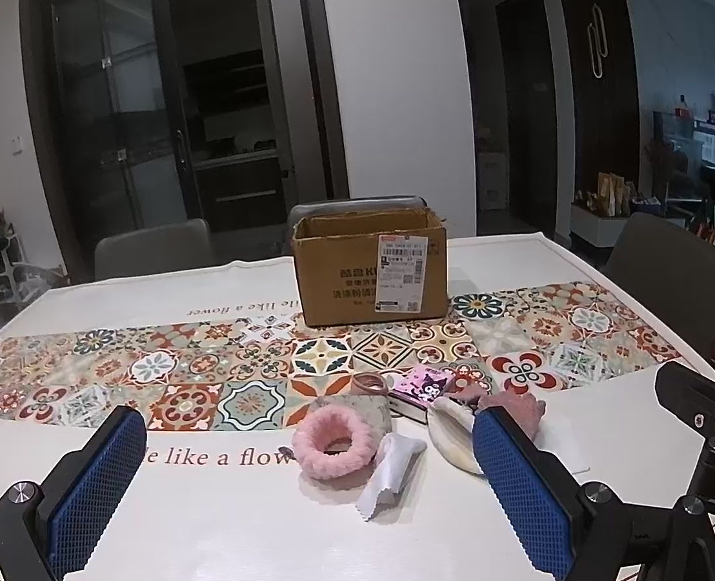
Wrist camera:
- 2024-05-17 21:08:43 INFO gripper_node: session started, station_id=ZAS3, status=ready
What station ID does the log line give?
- ZAS3
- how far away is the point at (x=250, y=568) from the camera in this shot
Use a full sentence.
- The point at (x=250, y=568) lies at roughly 27.1 centimeters from the camera.
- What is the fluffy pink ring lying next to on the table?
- The fluffy pink ring is next to a pale grey-white cloth with zigzag edges.
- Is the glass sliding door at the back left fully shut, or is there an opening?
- There seems to be an opening on its right side, through which a counter and dark cabinets can be seen.
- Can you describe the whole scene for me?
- A table with a white cover and a colourful patterned tile-style band stands in a dim room, with chairs around it. A cardboard box sits toward the back, and a small group of items including a fluffy pink ring and a cloth lies nearer the front. Dark-framed glass doors are behind, and black and blue gripper fingers show at the lower edges.
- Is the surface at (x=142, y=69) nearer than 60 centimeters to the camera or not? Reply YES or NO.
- NO
